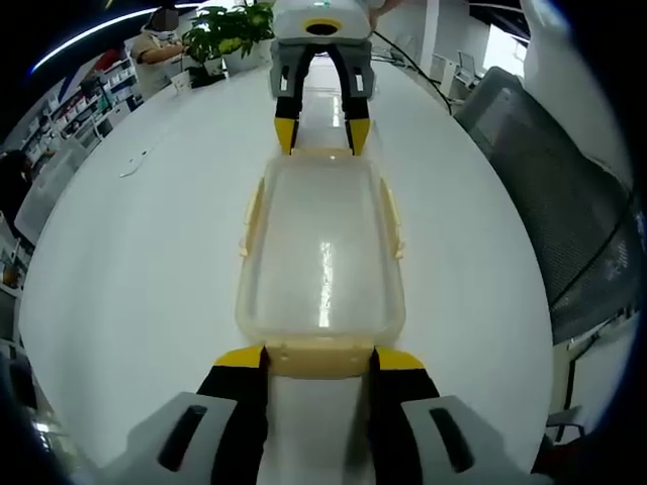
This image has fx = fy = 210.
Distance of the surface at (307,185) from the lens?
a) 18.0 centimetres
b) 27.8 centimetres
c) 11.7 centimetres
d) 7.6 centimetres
a

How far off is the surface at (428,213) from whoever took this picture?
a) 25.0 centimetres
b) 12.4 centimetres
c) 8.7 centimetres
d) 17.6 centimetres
d

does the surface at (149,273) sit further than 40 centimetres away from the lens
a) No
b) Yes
a

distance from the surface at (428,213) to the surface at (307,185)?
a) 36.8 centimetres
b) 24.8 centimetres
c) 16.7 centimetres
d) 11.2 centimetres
d

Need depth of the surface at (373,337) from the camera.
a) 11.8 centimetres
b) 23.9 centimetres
a

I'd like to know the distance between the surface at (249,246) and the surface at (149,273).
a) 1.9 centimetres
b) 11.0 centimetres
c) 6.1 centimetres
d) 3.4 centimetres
b

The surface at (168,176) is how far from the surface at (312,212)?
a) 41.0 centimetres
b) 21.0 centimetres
b

